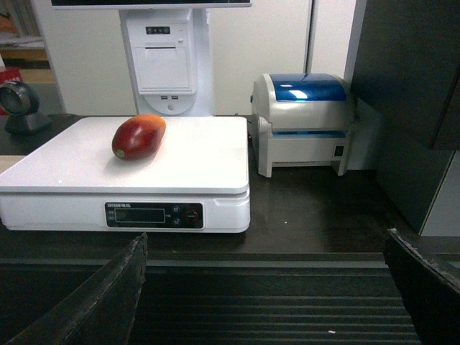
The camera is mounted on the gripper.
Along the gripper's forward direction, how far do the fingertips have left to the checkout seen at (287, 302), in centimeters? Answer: 20.2 centimeters
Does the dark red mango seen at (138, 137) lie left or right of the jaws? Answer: Left
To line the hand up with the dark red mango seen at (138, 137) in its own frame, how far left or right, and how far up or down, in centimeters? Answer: 15.2 centimeters to the left, 8.7 centimeters down
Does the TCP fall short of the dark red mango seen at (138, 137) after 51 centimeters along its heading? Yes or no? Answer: No
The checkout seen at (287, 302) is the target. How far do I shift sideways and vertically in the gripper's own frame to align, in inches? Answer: 2.5 inches to the right, 12.2 inches down
